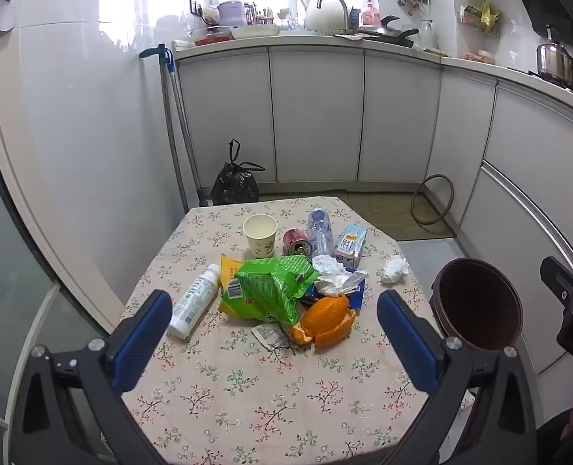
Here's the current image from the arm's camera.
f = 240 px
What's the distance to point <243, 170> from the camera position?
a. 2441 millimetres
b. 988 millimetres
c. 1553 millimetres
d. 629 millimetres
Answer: b.
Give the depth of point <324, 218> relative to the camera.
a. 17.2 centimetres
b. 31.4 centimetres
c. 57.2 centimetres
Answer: c.
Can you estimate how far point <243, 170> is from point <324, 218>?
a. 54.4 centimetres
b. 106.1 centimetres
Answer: a.
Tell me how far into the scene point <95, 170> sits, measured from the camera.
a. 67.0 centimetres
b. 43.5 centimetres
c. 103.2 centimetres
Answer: b.
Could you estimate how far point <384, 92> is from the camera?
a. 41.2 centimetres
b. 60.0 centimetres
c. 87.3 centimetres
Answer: c.
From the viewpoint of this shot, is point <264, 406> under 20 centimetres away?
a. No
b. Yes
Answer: a.
